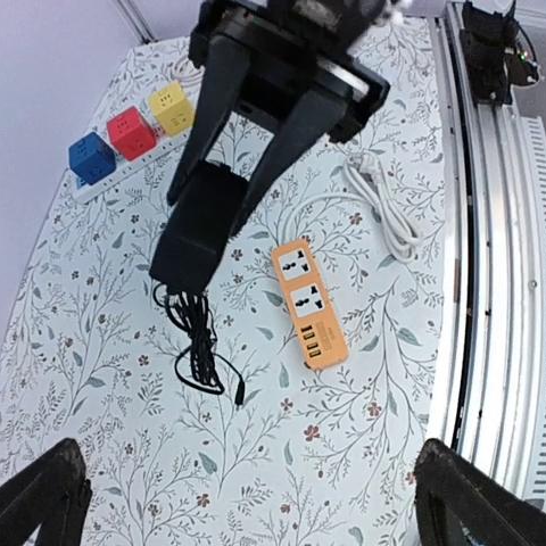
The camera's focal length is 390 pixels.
**Question:** In 'from the camera, the blue cube at pixel [91, 159] is on the ___ of the orange power strip', which option is correct, right or left?
**Answer:** left

**Question:** If the blue cube at pixel [91, 159] were turned to face away from the orange power strip, which way would it face in the image, left or right?
**Answer:** left

**Question:** After mirroring the image top-to-bottom, which would appear higher, the blue cube at pixel [91, 159] or the orange power strip?
**Answer:** the orange power strip

**Question:** If a horizontal line sweeps up the photo from its bottom edge, which would it touch first, the orange power strip or the blue cube at pixel [91, 159]?
**Answer:** the orange power strip

